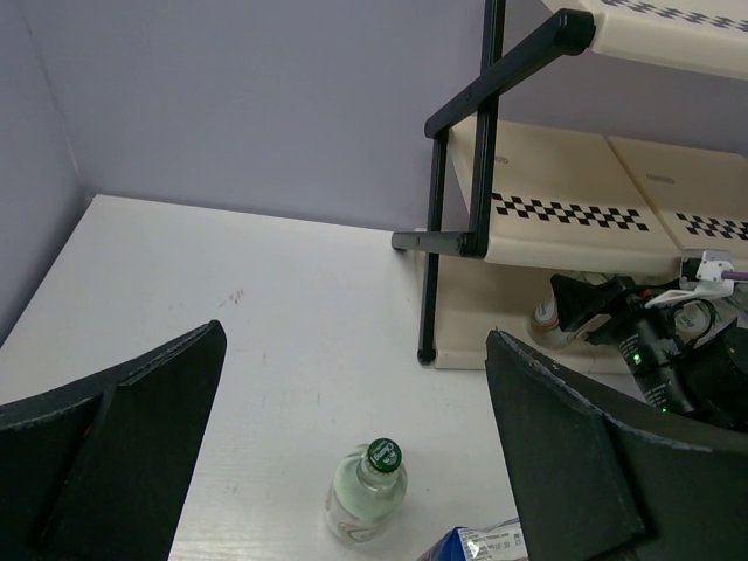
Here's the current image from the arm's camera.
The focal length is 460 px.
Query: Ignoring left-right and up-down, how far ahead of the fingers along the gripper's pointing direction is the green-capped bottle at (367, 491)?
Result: 2.3 centimeters ahead.
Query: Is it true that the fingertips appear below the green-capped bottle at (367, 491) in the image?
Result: No.
